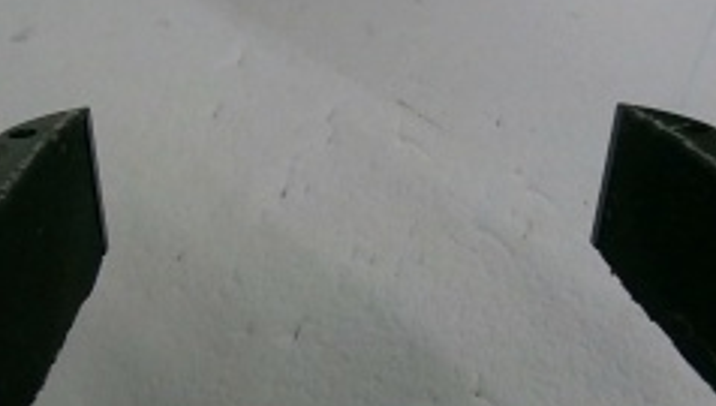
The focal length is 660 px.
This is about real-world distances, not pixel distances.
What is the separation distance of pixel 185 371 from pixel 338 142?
0.216ft

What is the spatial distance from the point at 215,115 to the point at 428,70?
0.198 feet

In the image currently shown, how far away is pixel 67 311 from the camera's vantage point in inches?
3.46

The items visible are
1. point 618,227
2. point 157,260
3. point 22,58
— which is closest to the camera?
point 618,227

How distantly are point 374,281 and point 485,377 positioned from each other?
2.9cm

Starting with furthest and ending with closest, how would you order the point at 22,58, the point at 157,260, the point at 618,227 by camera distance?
1. the point at 22,58
2. the point at 157,260
3. the point at 618,227

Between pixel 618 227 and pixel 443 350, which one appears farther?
pixel 443 350

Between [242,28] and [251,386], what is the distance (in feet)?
0.32

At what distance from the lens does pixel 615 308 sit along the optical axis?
149 millimetres

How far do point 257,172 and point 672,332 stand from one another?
89mm

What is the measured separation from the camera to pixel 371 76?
0.569 ft

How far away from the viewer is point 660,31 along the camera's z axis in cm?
21.0

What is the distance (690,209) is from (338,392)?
0.224 feet

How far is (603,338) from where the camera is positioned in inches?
5.68

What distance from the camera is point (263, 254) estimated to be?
138 millimetres

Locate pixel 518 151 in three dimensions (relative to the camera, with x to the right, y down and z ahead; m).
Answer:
(0.040, -0.013, 0.170)

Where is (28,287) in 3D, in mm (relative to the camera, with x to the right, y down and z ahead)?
(-40, 10, 77)

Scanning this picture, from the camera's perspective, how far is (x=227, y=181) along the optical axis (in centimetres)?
14.6

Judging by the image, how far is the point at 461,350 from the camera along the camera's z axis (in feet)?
0.45

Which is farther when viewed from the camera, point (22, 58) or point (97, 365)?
point (22, 58)

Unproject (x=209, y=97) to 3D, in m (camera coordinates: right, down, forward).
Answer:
(-0.037, -0.026, 0.158)

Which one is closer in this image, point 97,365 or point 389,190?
point 97,365

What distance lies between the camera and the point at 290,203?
0.15 m
